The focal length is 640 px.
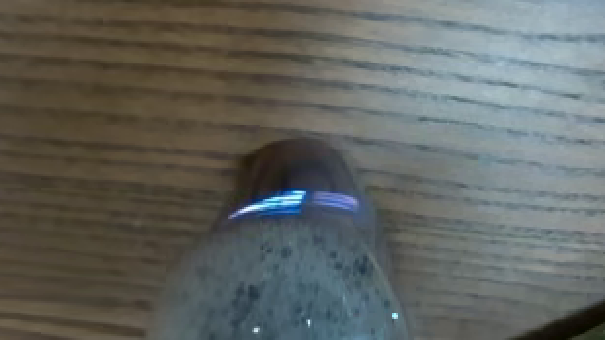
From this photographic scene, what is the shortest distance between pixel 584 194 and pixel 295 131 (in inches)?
3.48

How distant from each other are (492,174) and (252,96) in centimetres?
7.4

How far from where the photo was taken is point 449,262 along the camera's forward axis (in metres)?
0.190

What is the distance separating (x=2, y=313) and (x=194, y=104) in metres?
0.090

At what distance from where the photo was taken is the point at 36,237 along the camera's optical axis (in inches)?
7.79

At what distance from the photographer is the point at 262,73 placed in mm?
186

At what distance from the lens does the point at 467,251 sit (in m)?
0.189

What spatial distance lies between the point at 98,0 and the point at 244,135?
54 millimetres

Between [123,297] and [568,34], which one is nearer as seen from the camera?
[568,34]

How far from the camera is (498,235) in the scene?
7.41 inches

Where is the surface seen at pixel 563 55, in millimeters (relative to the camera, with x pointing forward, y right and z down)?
(179, 75, -33)

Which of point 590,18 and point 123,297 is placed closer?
point 590,18

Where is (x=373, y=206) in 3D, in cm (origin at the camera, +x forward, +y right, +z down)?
(18.9, 2.2, 1.1)

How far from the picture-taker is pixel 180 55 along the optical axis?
7.34 inches

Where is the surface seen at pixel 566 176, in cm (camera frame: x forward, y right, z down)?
(18.4, 7.9, 0.2)

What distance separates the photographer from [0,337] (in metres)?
0.204

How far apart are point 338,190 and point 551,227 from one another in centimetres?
6.7

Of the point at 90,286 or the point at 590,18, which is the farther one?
the point at 90,286

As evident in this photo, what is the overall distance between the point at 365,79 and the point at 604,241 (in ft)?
0.288

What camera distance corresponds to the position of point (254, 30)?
18.4 centimetres

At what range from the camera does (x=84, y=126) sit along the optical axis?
19.1cm
